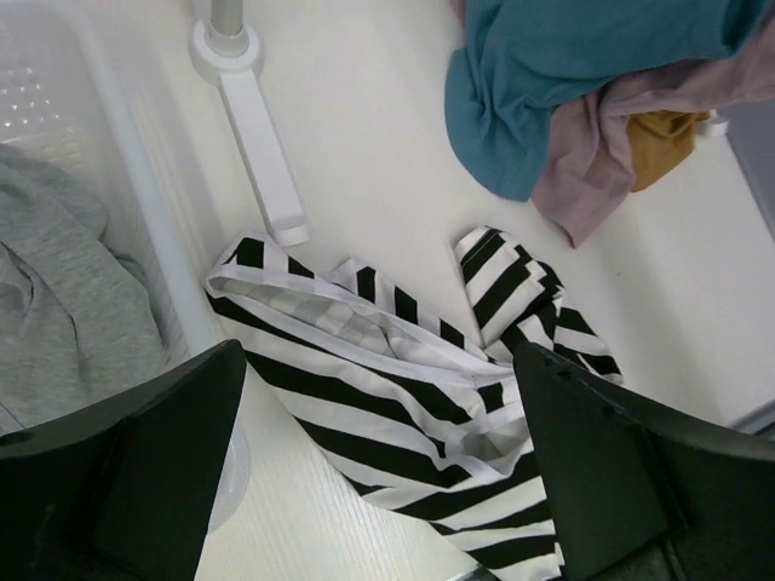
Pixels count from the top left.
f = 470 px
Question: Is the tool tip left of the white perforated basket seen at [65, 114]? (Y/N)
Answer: N

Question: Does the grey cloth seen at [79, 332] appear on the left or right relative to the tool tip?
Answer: left

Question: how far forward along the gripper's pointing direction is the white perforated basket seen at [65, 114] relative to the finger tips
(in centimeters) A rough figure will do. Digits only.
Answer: 25

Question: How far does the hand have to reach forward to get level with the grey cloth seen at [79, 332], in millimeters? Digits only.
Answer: 73

